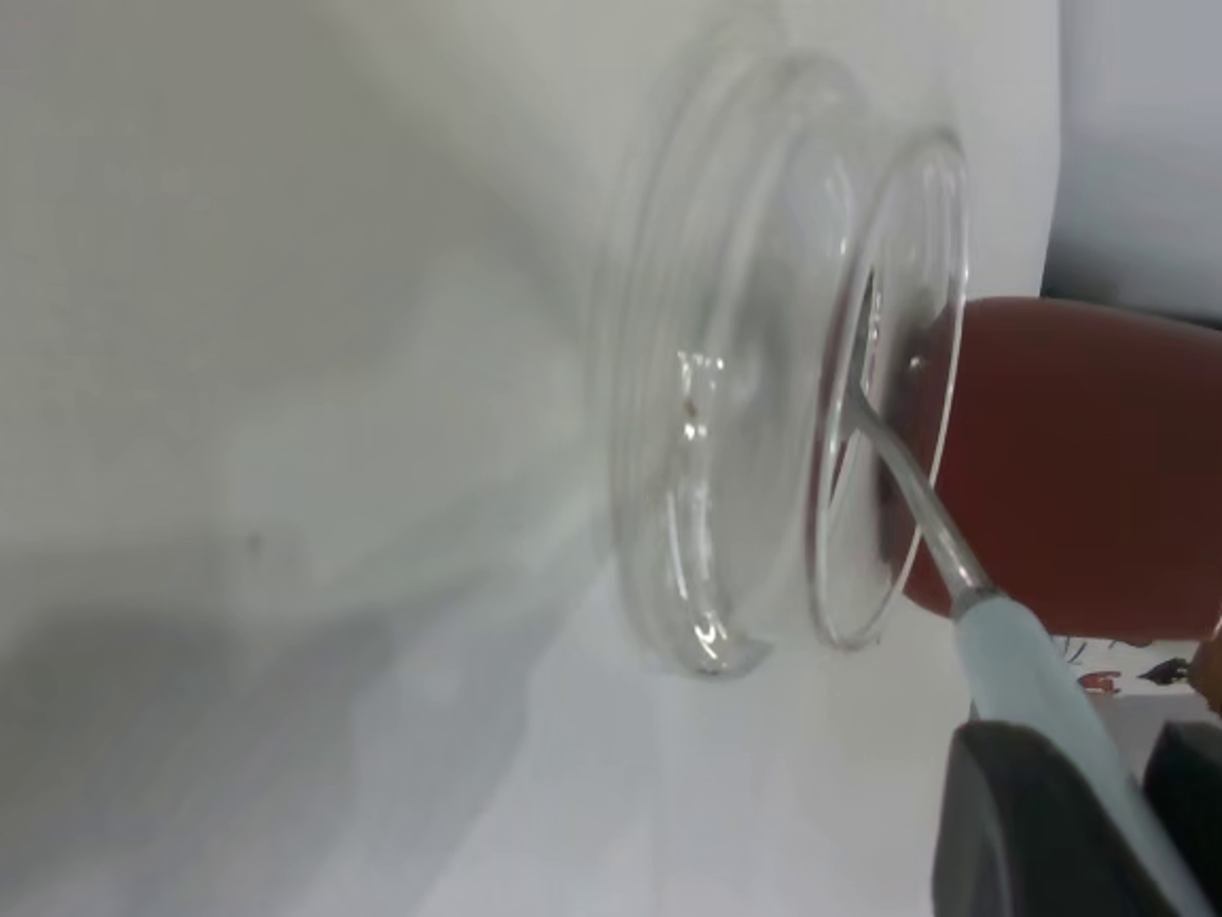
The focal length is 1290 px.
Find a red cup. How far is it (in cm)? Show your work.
Position in the image: (1106, 464)
Edges: (1069, 634), (1122, 314)
Size in pixels = sqrt((1122 - 1069)**2 + (634 - 314)**2) = 324 px
Physical size ~ 8.4 cm
Distance = focal length * physical size / size in pixels = 1290 * 8.4 / 324 = 33.4 cm
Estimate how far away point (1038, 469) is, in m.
0.322
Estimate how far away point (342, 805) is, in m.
0.126
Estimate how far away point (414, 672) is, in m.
0.135
